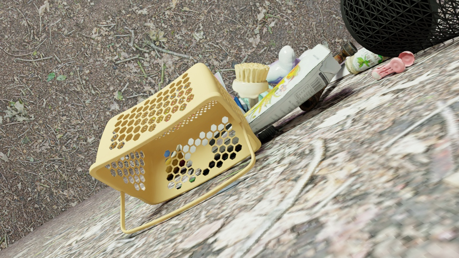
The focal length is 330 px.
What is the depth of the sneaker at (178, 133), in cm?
69.9
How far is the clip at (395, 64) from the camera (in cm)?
45.1
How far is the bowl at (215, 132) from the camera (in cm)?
59.2
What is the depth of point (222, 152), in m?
0.499
